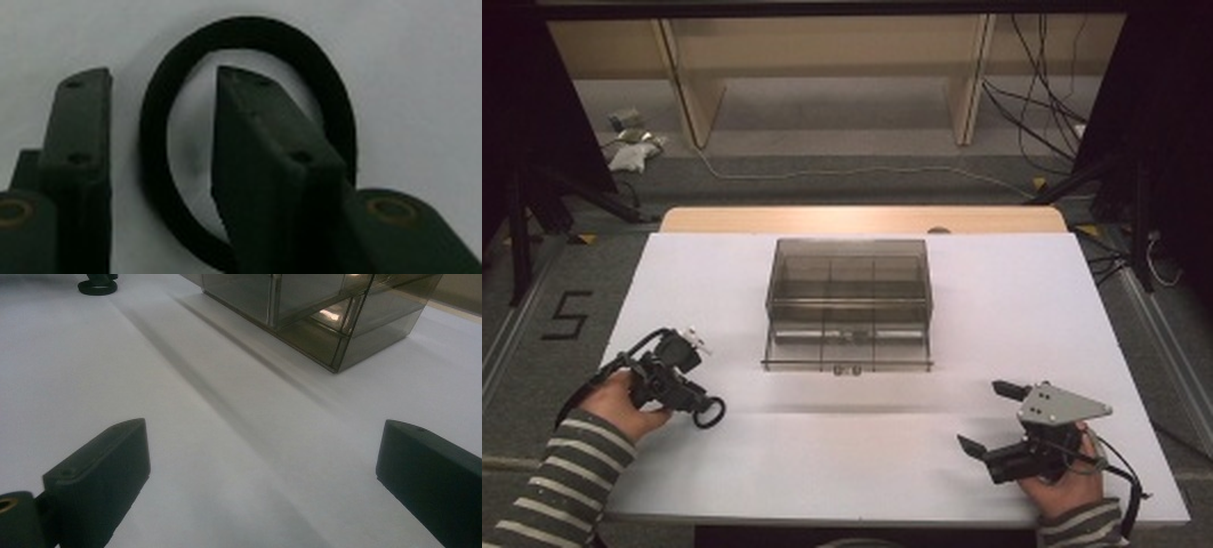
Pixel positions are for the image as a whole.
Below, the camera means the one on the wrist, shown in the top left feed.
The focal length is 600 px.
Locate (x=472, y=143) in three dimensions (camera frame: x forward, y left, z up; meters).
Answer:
(0.130, -0.045, -0.001)

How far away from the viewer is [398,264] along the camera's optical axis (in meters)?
0.065

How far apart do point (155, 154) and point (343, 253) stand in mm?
50

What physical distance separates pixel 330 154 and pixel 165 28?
4.9 cm

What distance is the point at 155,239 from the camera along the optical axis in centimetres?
11.5

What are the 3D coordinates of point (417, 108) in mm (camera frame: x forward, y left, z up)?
(127, -34, 6)

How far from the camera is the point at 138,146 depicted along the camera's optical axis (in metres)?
0.113

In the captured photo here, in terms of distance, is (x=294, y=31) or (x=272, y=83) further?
(x=294, y=31)

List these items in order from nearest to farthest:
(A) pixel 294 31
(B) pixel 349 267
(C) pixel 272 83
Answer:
(B) pixel 349 267
(C) pixel 272 83
(A) pixel 294 31

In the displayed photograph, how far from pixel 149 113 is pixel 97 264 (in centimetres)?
4.4

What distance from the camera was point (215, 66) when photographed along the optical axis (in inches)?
4.59

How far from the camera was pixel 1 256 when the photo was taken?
5.8cm

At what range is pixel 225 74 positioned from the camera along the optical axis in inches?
4.29

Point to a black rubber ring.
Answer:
(247, 42)

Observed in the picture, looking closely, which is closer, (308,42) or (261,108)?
(261,108)

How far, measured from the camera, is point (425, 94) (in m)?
0.127

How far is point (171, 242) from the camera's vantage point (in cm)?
11.6
